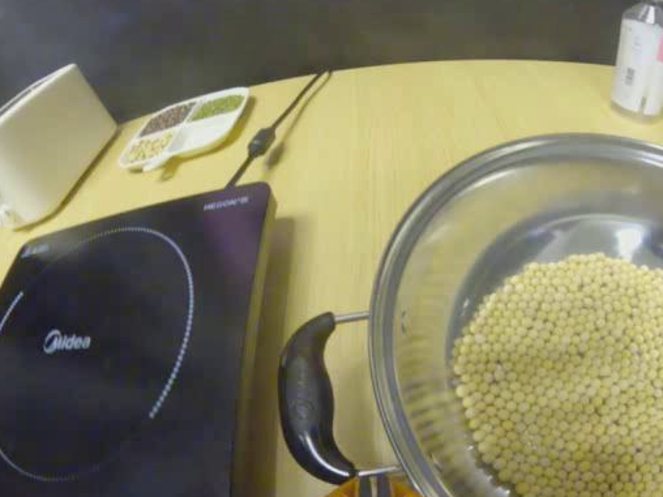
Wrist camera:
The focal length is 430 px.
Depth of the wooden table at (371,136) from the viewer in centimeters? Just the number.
40

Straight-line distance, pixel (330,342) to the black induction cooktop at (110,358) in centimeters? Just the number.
13

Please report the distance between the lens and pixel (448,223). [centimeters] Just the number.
22

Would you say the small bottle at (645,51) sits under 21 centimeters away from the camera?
Nope.

